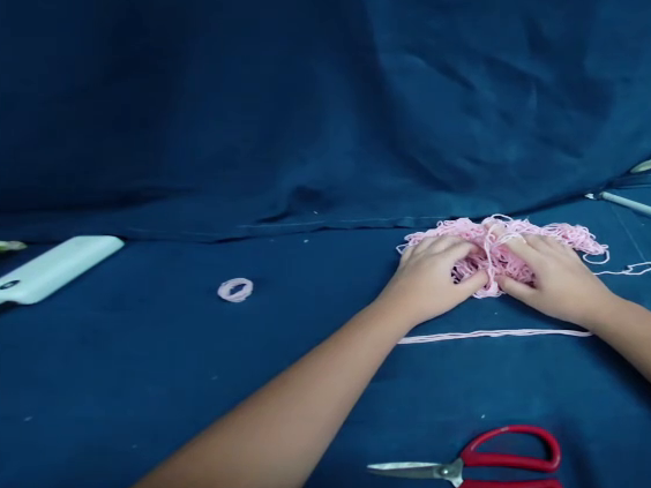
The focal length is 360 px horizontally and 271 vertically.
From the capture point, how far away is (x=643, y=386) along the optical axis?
23.7 cm

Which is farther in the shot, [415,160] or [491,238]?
[415,160]

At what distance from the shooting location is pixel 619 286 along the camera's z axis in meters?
0.332

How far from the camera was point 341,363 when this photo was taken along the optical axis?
32.4 centimetres

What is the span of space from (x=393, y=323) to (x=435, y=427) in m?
0.122

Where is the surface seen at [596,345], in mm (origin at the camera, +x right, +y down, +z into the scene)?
(252, 135, 285)

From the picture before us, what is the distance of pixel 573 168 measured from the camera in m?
0.409

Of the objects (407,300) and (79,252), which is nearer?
(407,300)

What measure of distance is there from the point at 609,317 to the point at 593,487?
16.8cm

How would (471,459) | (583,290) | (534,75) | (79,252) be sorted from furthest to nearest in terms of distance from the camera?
(79,252)
(534,75)
(583,290)
(471,459)

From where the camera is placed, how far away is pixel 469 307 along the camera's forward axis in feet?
1.247

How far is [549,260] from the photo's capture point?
0.324m

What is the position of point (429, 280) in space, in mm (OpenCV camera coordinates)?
(106, 52, 374)

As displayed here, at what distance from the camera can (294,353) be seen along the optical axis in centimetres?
43.1

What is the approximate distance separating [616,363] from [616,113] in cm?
39.6

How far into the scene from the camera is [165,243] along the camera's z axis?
68.4cm

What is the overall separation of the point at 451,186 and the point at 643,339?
1.193ft

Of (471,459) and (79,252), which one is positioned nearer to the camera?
(471,459)

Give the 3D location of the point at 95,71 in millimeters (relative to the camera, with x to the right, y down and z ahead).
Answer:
(-273, -300, 631)

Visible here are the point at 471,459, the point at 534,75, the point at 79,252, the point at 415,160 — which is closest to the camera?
the point at 471,459

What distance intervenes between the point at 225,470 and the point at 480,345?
0.224 m

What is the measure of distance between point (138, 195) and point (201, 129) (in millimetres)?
191

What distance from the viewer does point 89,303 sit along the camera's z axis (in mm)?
565
